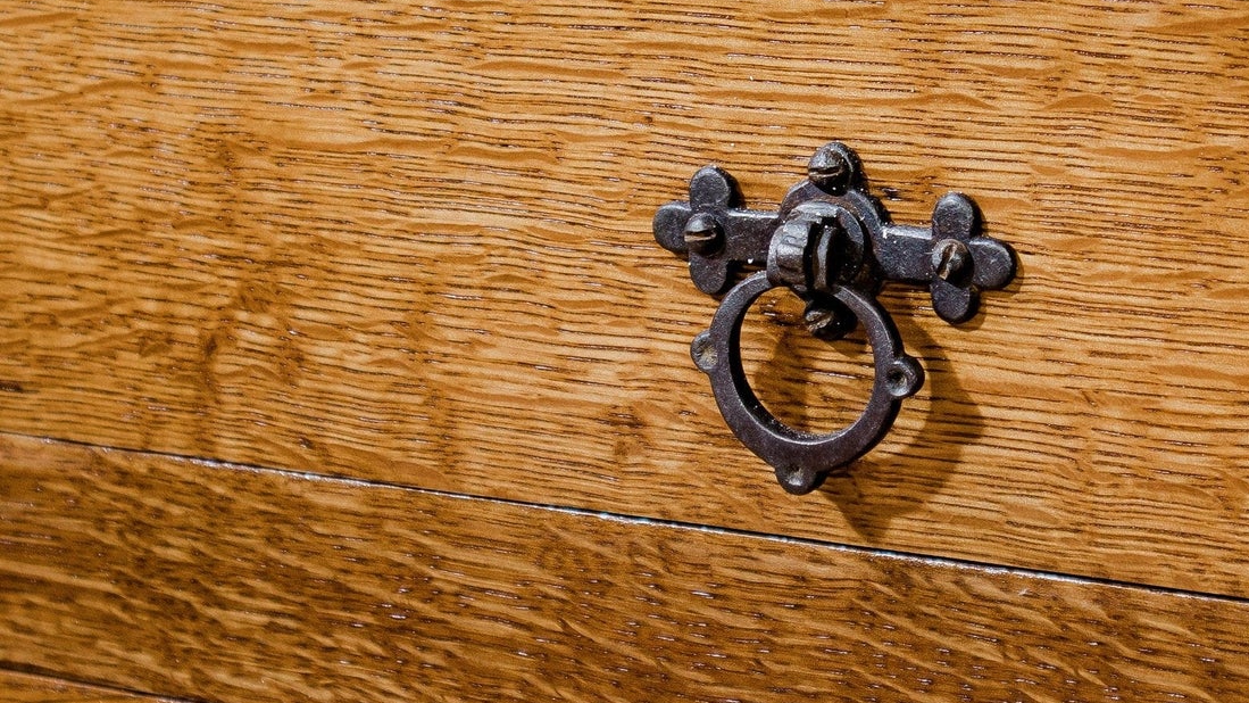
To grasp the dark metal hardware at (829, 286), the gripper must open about 6 cm.
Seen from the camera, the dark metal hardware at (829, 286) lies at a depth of 41 cm.
